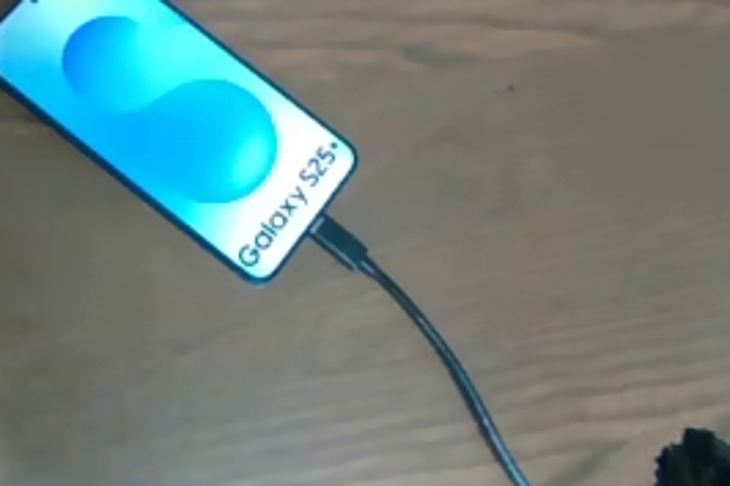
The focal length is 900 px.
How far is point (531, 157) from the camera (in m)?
0.408
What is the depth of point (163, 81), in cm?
37.9
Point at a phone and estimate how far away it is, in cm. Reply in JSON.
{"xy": [201, 133], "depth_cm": 37.4}
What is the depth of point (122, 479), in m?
0.338
